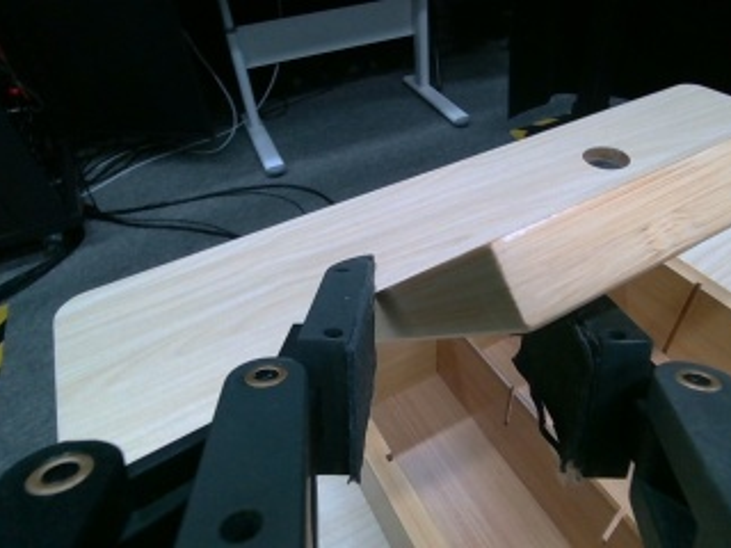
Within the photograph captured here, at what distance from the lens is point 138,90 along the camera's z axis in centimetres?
191.0

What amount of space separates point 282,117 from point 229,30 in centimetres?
45.7

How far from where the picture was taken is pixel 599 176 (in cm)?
50.1

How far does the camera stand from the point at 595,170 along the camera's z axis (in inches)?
20.15

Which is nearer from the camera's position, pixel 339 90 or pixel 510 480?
pixel 510 480

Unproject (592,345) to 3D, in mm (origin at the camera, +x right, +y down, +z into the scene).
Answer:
(35, 11, 74)

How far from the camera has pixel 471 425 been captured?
1.007 ft

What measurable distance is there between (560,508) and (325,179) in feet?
5.283

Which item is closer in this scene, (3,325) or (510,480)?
(510,480)

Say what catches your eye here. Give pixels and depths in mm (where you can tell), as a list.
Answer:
- lid (679, 206)
- box (462, 455): 294 mm

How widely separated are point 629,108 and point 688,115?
0.231 ft

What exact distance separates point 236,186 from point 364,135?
54.5cm

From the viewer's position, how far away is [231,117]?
2.209 m

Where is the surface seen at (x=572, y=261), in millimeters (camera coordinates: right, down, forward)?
(31, -2, 73)

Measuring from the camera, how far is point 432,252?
43.9 centimetres

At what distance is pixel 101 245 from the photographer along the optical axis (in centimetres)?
161.2

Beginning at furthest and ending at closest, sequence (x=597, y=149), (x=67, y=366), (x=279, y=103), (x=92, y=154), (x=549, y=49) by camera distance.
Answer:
(x=279, y=103), (x=92, y=154), (x=549, y=49), (x=597, y=149), (x=67, y=366)

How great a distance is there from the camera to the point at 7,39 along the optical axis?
69.65 inches
